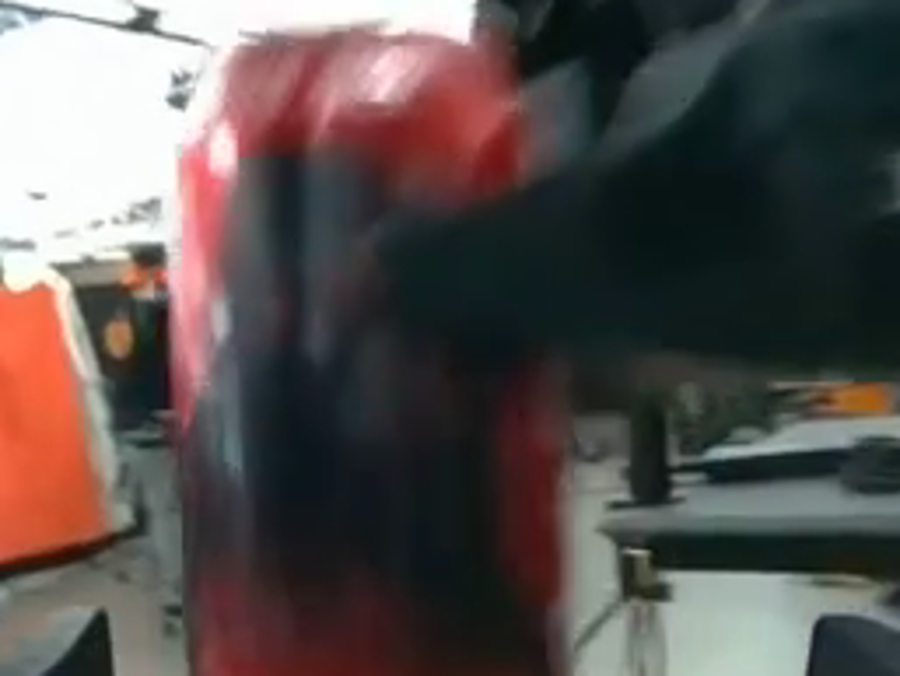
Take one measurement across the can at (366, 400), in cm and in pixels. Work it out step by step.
Actual size ~ 6.2 cm
Edges: (175, 412), (552, 390)
Size in pixels = sqrt((552 - 175)**2 + (412 - 390)**2) = 378 px
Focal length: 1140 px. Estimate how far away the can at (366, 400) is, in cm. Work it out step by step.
Distance from the camera = focal length * actual size / size in pixels = 1140 * 6.2 / 378 = 18.7 cm
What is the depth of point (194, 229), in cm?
18.7
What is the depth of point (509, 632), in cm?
18.4
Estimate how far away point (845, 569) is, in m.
1.066
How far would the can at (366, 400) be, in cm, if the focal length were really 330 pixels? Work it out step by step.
Distance from the camera = focal length * actual size / size in pixels = 330 * 6.2 / 378 = 5.4 cm
